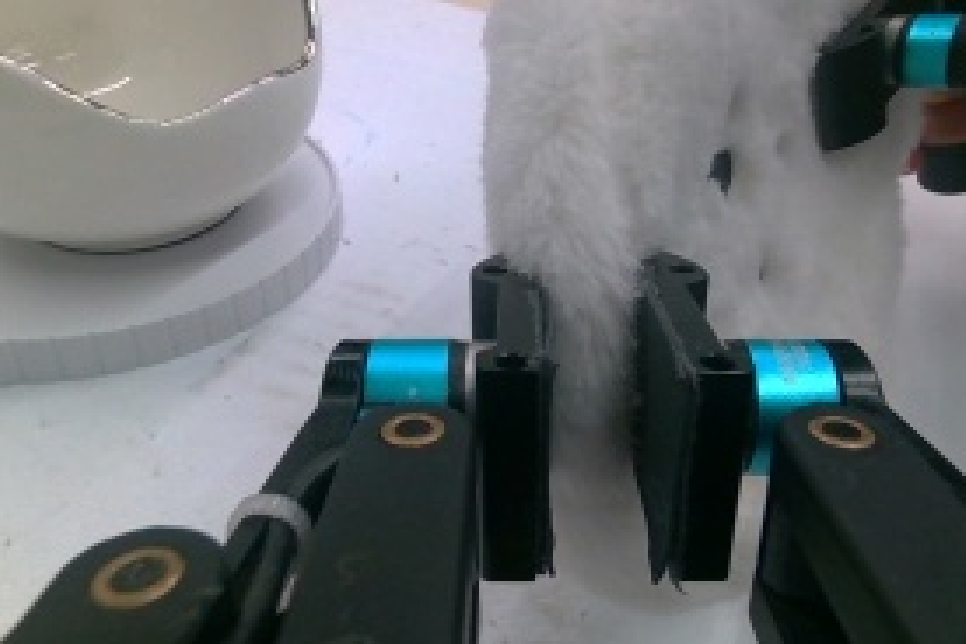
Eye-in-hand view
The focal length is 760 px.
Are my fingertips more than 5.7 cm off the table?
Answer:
yep
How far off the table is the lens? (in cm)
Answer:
16.1
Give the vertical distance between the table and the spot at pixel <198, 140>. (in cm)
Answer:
6.7
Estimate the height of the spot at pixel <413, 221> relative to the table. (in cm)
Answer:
0.0
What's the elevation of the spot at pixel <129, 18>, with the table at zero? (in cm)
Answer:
6.6
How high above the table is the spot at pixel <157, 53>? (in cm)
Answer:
5.5
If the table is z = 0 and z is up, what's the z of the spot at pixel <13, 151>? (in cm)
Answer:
6.6
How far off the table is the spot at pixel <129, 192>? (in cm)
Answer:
5.2
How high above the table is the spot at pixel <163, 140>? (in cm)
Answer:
6.9
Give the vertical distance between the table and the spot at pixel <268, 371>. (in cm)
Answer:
0.0
